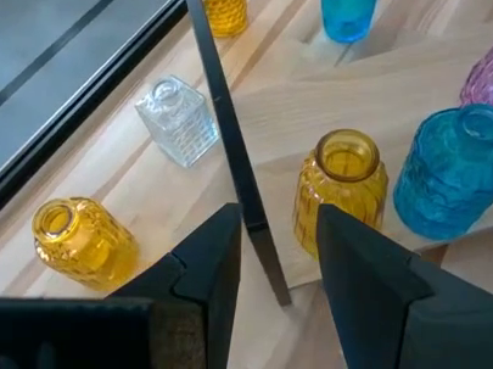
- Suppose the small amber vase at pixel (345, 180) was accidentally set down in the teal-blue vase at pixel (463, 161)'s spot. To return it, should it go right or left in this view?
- Left.
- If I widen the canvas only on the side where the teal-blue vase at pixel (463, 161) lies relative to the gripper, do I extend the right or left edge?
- Right.
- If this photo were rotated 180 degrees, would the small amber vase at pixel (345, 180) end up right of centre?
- No.
